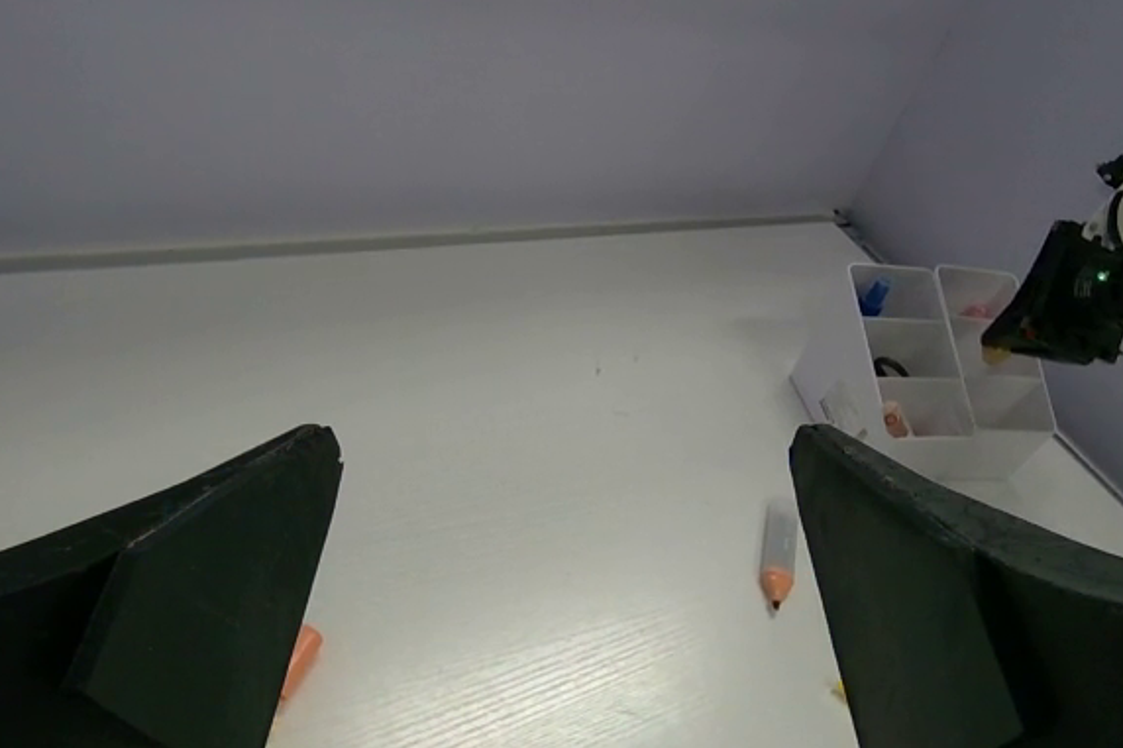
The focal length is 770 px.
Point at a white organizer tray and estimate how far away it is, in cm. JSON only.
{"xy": [976, 417], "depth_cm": 71.1}
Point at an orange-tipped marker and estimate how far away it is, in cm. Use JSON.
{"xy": [780, 515], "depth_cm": 61.4}
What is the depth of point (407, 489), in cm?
54.5
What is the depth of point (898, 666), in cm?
10.2
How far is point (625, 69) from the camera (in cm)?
75.6
